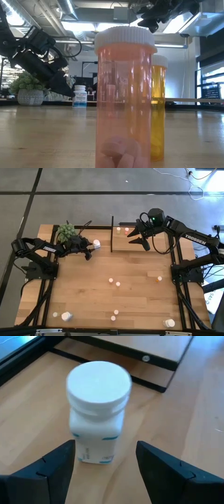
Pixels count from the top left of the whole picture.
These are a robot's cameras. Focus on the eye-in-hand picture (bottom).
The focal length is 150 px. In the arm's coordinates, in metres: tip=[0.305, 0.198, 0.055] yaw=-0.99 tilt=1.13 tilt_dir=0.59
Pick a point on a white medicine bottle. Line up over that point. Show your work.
White medicine bottle: at (98, 410)
Where the gripper would land: (106, 447)
Offset right in the picture ~ -0.005 m
Offset up in the picture ~ 0.001 m
Picture right, in the arm's axes = (cos(yaw), sin(yaw)) = (cos(-0.99), sin(-0.99)) = (0.549, -0.836)
Picture up, in the arm's axes = (-sin(yaw), cos(yaw)) = (0.836, 0.549)
Move = offset right * picture right + offset up * picture up = -0.005 * (0.549, -0.836) + 0.001 * (0.836, 0.549) = (-0.002, 0.005) m
New position = tip + move = (0.305, 0.198) + (-0.002, 0.005) = (0.303, 0.203) m
Length of the move = sqrt((-0.002)**2 + 0.005**2) = 0.005 m
Lined up before the move (within 0.02 m)? 0.005 < 0.02, so yes
